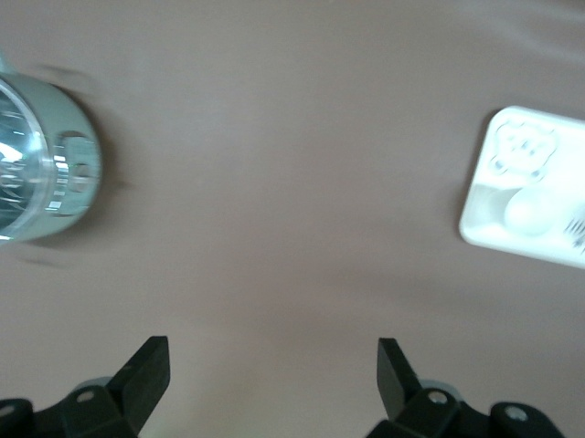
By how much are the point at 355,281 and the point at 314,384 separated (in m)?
0.206

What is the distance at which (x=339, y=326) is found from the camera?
2.026 ft

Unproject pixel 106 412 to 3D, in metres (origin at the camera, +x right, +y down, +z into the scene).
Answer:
(-0.051, 0.052, 0.095)

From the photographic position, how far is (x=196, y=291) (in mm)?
609

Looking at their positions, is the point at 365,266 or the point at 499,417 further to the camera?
the point at 365,266

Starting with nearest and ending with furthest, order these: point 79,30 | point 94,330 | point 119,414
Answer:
point 119,414 → point 79,30 → point 94,330

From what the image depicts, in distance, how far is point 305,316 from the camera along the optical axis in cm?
61.5

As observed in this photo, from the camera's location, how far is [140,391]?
0.123m

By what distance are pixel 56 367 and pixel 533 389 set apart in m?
0.863

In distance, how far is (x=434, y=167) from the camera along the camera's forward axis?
22.54 inches

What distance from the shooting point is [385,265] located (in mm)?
599

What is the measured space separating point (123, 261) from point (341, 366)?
0.421 meters

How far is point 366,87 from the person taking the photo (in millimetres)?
554

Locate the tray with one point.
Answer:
(512, 146)

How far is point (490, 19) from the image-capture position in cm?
53.7

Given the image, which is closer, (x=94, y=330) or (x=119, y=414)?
(x=119, y=414)

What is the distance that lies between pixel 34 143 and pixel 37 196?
10.4cm

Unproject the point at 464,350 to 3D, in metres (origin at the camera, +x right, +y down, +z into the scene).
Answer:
(0.300, 0.227, 0.623)
